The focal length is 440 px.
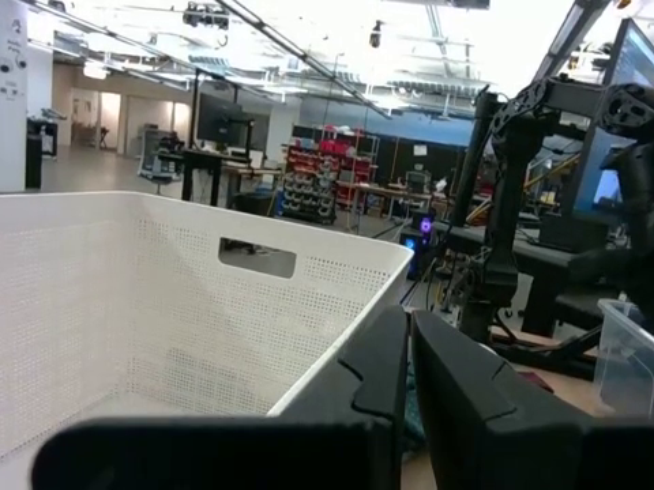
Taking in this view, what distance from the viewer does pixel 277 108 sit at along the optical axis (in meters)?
5.254

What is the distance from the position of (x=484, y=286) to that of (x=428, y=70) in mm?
4809

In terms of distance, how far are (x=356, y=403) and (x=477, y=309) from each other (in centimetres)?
67.8

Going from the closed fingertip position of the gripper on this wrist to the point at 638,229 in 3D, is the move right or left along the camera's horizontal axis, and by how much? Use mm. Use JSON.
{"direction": "right", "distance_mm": 288}

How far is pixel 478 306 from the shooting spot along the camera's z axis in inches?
27.16

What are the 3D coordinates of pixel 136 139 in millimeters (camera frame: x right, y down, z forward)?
(-2157, -1206, 5259)

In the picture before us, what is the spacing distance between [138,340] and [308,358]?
0.187m

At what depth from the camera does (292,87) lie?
5197 millimetres

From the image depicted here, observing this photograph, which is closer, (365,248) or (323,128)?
(365,248)

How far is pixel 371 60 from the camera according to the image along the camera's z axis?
16.450ft

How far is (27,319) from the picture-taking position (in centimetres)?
35.8

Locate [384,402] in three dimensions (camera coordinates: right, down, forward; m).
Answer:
(0.008, 0.022, 0.062)

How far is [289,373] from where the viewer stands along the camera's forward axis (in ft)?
1.369

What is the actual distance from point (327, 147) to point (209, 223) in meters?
4.661

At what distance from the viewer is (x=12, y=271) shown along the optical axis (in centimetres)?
34.4

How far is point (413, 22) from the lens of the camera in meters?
4.754

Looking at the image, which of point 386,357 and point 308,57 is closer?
point 386,357

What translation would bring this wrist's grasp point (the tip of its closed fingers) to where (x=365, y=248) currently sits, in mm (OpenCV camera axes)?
(14, -17, 276)

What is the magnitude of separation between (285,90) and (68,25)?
2.408 m

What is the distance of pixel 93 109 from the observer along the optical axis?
527.8 cm

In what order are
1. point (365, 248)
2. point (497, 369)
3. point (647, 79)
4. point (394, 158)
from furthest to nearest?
point (394, 158) → point (647, 79) → point (365, 248) → point (497, 369)

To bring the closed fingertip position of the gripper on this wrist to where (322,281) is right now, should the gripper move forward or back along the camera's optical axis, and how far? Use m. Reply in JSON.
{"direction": "forward", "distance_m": 0.292}

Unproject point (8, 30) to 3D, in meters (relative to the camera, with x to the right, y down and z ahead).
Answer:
(-2.465, -1.671, 3.675)

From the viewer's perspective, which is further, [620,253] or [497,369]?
[620,253]

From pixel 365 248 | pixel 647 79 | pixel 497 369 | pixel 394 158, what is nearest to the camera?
pixel 497 369

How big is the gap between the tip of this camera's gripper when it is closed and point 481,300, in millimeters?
623

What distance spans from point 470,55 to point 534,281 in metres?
4.593
